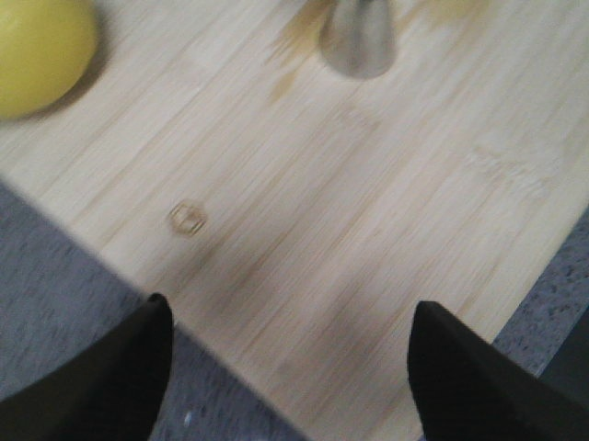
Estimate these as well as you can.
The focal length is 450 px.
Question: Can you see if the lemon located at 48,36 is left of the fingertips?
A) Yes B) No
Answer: A

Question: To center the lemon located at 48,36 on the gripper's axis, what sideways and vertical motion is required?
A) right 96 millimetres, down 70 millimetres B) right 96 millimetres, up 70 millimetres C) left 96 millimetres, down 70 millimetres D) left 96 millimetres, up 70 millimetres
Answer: D

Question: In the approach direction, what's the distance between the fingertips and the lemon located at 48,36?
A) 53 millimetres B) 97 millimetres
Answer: B

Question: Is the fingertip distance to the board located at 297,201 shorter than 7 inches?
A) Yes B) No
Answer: A

